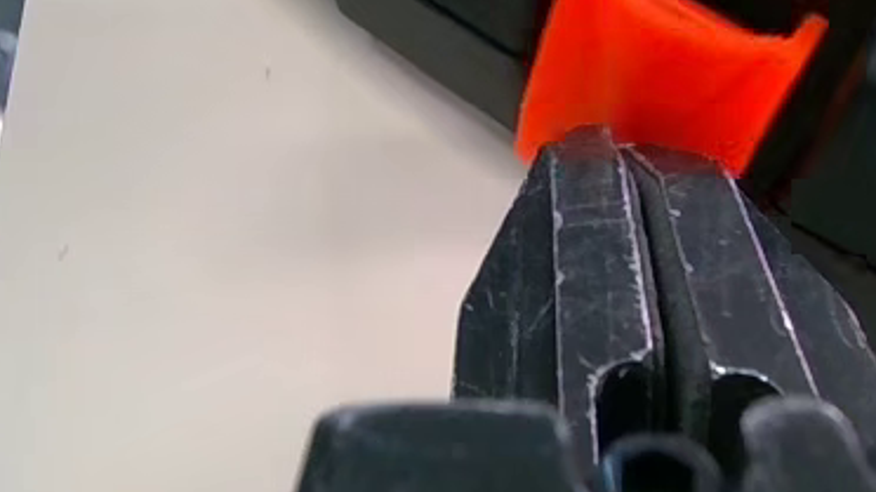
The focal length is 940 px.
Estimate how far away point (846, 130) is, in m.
0.106
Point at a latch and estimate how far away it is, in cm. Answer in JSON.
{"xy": [665, 55], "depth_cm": 10.8}
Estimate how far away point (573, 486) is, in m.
0.058
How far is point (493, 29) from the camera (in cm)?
13.9
